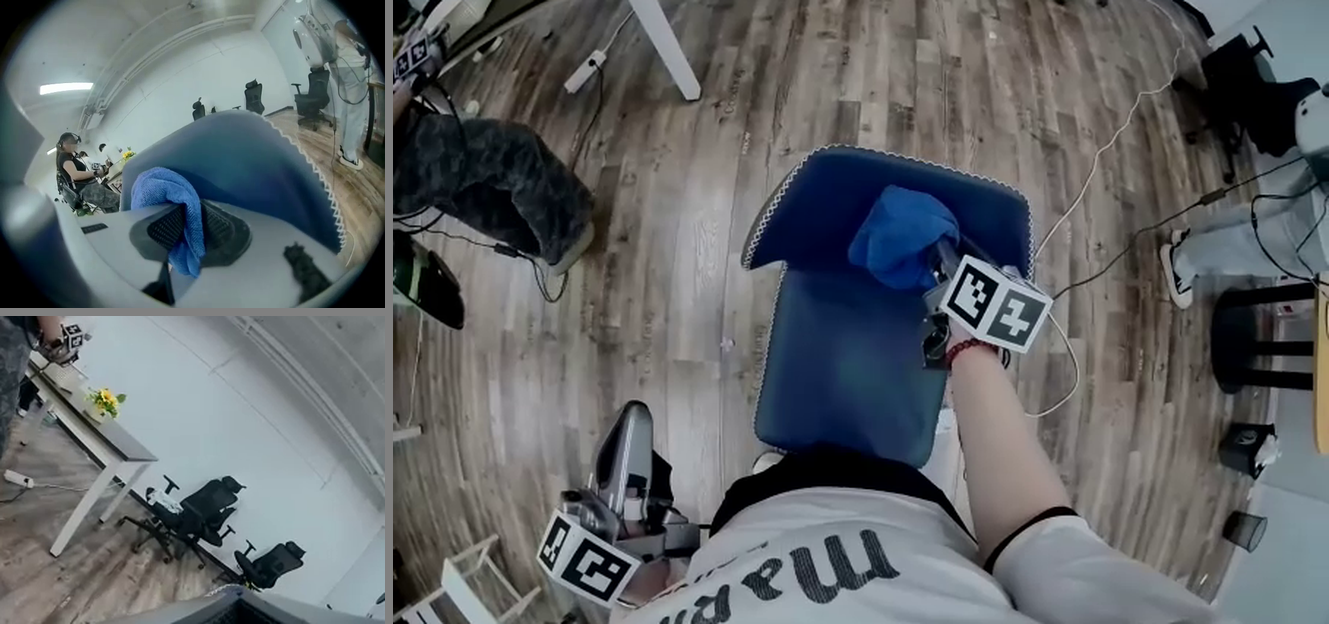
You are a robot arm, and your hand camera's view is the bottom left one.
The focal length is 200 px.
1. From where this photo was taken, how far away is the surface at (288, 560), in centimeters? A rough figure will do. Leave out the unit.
223
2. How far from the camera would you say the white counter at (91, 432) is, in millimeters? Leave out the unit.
945
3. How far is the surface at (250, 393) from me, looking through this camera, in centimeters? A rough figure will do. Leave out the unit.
275
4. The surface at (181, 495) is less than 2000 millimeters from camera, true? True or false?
false
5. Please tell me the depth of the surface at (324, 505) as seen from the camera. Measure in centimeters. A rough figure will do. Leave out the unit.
262
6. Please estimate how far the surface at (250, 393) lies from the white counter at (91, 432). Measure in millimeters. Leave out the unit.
2414
